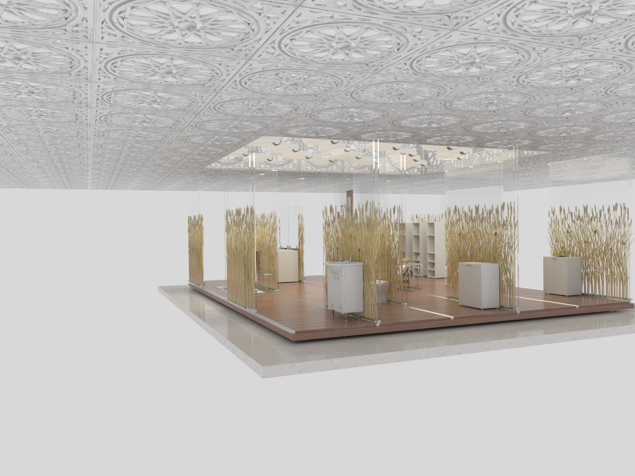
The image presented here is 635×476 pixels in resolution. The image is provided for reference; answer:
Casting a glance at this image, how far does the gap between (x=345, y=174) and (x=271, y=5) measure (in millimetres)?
4913

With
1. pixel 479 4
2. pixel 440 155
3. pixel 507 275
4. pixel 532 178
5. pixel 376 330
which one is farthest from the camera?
pixel 532 178

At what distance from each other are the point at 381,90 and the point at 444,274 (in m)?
9.26

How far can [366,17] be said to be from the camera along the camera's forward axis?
3.82 meters

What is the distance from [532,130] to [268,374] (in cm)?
550

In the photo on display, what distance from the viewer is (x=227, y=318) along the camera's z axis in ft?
30.4

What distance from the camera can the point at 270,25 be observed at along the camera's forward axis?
3.94 meters

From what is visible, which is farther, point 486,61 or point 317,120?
point 317,120

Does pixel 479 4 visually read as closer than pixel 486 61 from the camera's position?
Yes

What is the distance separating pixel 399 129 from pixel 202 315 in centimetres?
464

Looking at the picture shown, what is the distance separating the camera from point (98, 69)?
16.4ft

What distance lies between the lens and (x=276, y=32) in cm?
409

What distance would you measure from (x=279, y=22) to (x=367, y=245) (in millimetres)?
4356

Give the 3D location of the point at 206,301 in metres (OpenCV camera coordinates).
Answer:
(-2.35, 1.34, 11.59)

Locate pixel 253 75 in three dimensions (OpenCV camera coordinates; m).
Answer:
(-0.61, -1.56, 5.27)

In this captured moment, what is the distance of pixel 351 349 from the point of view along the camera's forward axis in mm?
6771

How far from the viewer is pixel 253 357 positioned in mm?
6412

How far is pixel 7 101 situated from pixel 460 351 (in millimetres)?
6112

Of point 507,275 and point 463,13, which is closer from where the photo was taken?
point 463,13

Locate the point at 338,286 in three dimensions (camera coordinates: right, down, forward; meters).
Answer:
(0.30, 0.71, 8.00)

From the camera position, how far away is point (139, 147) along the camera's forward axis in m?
9.55

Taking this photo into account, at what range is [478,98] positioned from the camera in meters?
6.29

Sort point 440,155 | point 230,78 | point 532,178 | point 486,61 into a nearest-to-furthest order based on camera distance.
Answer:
point 486,61, point 230,78, point 440,155, point 532,178
